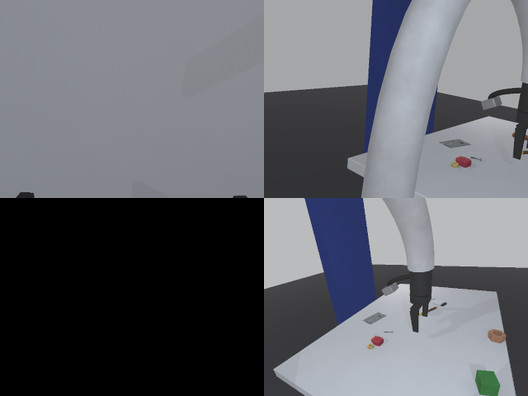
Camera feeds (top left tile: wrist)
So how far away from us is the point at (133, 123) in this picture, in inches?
Roughly 6.3 inches.
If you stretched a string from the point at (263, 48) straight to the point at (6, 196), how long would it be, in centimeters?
Roughly 17.1 centimeters.
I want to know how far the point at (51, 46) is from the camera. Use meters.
Roughly 0.144 meters.
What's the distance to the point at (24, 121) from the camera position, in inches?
Roughly 6.3 inches.
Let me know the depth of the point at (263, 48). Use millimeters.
Roughly 146 millimeters.
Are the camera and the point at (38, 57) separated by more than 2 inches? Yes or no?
Yes.
